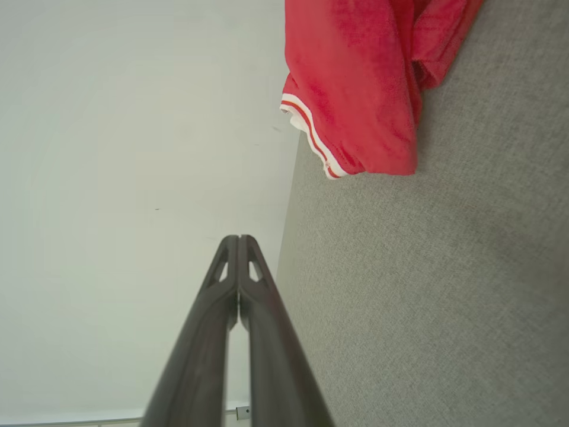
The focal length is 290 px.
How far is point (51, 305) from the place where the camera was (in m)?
0.56

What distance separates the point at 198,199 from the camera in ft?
1.83

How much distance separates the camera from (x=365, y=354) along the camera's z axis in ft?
0.78

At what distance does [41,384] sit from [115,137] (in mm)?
659

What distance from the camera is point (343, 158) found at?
182 millimetres

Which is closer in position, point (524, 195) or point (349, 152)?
point (524, 195)

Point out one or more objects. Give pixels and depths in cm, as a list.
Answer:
- garment (363, 83): 14.9 cm

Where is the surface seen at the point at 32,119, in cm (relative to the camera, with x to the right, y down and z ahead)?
(-40.4, -15.2, 41.7)

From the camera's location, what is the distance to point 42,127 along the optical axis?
0.43 m

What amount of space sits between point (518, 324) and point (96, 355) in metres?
0.81

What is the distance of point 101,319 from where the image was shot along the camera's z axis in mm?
610

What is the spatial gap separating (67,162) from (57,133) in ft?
0.17

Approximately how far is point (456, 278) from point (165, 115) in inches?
18.60

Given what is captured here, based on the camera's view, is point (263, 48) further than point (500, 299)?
Yes

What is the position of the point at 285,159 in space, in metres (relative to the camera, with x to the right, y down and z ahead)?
(0.001, -0.104, 0.571)

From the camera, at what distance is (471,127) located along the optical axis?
14.7 centimetres

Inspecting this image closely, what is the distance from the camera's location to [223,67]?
1.543ft
